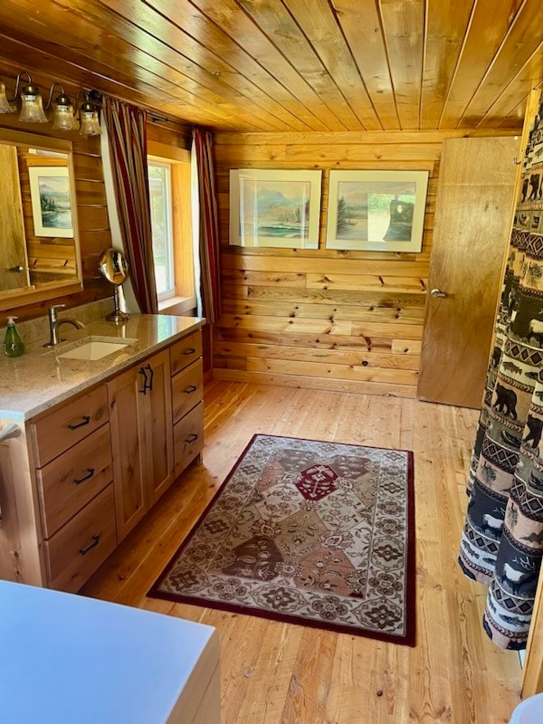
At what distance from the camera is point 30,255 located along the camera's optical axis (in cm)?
236

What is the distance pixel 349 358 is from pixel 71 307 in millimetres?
2431

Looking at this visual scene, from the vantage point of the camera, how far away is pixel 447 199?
3777 millimetres

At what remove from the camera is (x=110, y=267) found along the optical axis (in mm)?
2797

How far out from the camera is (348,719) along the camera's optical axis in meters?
1.59

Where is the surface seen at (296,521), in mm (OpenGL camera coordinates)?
(126, -809, -2607)

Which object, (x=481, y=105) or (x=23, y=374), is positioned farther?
(x=481, y=105)

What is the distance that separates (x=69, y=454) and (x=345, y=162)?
10.4 feet

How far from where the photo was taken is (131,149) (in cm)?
292

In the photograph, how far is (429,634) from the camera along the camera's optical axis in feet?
6.31

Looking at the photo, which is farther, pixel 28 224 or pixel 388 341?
pixel 388 341

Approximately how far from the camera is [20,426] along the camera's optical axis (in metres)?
1.58

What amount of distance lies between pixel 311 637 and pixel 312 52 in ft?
7.23

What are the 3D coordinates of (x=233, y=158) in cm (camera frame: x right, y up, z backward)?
(-31, 166, -420)

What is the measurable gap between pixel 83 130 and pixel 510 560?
8.30 ft

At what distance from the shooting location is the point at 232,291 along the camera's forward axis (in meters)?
4.52

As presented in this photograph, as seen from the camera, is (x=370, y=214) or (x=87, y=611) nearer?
(x=87, y=611)

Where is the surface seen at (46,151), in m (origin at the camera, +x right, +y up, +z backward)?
(-1.04, 0.98, -2.39)

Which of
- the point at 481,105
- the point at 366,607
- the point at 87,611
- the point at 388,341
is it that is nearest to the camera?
the point at 87,611

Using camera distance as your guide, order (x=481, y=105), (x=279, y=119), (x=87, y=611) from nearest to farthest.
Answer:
1. (x=87, y=611)
2. (x=481, y=105)
3. (x=279, y=119)

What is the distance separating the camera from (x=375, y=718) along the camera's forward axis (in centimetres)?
160

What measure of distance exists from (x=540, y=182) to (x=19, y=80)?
210cm

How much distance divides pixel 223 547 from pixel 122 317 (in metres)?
1.36
